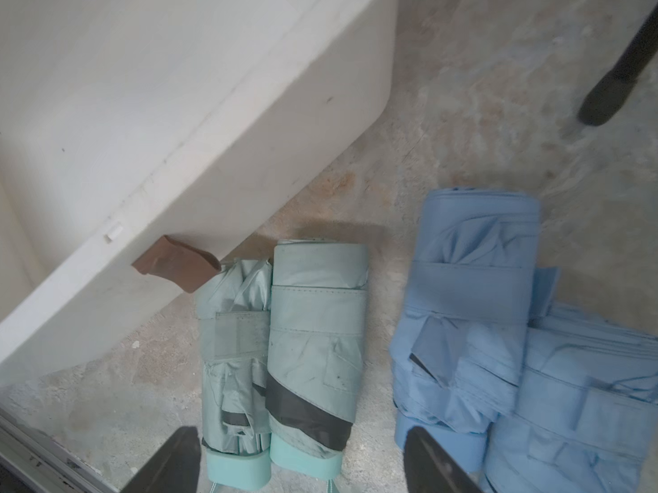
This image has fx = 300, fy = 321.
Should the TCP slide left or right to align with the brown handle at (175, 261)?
Left, no doubt.
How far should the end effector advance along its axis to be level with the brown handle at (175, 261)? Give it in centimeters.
5.9cm ahead.
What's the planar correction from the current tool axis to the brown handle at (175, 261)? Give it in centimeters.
Shift 5.6cm left and 2.9cm up.
